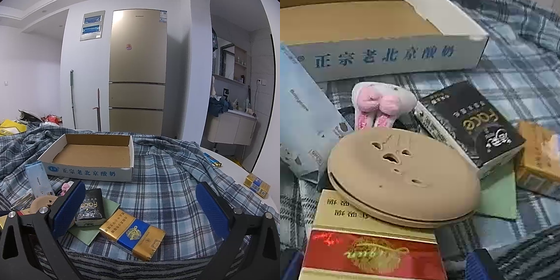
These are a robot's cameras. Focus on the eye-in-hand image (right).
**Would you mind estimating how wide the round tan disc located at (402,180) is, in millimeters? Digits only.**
72

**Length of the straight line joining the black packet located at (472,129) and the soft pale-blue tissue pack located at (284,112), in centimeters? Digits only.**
11.3

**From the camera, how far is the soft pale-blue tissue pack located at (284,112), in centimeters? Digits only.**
14.8

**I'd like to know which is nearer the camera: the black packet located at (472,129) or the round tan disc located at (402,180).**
round tan disc

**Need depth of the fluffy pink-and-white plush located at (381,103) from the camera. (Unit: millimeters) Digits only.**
194

